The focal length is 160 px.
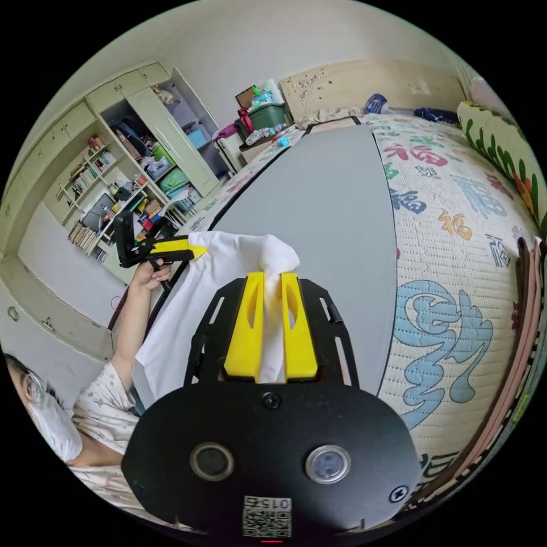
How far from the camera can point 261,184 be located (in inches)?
20.92

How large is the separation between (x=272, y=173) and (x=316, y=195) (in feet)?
1.10

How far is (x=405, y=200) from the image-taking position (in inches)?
8.97

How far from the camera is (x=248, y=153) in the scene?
1563 mm

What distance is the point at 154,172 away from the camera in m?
1.62

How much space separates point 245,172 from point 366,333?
100.9 centimetres

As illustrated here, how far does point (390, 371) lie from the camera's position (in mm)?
122

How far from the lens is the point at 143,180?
5.034 feet

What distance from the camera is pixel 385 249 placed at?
199 mm

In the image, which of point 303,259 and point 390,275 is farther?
point 303,259

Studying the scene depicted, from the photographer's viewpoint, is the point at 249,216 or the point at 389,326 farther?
the point at 249,216

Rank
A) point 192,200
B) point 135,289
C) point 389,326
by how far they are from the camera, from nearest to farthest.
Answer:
point 389,326
point 135,289
point 192,200

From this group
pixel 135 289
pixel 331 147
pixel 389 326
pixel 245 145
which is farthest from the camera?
pixel 245 145

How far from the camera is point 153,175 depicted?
64.13 inches

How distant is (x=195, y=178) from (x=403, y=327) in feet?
9.35

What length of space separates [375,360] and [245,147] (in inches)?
86.50

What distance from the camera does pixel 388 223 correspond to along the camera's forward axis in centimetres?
21.9

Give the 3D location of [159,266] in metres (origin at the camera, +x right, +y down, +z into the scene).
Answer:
(-0.248, -0.024, 0.309)

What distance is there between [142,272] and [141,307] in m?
0.10

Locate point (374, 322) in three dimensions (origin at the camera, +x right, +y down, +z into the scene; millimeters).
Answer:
(116, 50, 158)

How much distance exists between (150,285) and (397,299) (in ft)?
1.58

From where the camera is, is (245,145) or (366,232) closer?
(366,232)

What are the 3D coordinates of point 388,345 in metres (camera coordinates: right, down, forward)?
(0.125, 0.071, 0.137)
